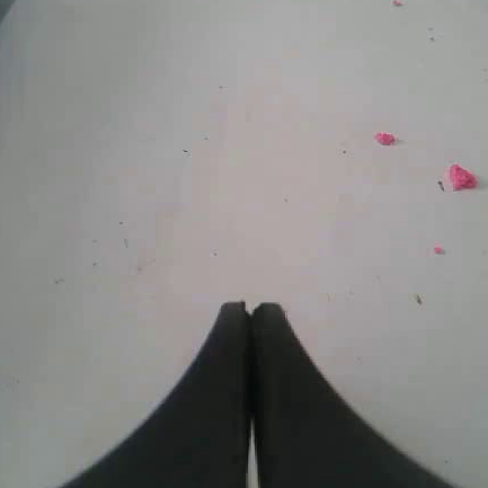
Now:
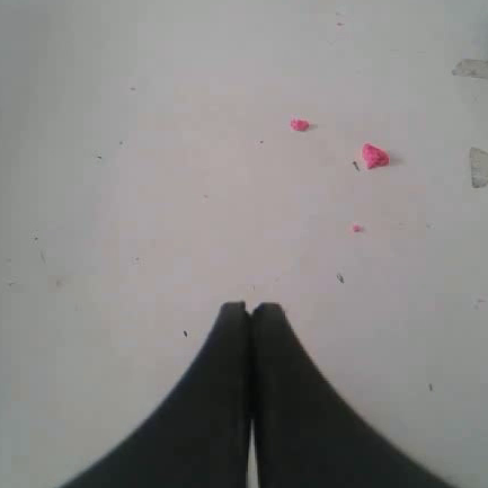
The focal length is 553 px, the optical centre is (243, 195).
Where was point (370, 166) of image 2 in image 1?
[456, 187]
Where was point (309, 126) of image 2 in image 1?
[394, 141]
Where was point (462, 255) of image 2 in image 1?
out of view
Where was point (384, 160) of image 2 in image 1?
[472, 183]
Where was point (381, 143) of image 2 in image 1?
[469, 166]
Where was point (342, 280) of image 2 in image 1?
[419, 301]
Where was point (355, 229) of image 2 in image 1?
[436, 250]
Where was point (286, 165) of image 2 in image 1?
[368, 178]
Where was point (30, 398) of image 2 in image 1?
[105, 377]
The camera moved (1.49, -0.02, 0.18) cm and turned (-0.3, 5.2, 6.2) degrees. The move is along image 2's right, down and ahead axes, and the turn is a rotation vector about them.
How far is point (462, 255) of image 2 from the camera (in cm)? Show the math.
In image 1: out of view, so can't triangulate
Estimated depth ≈ 26.5 cm
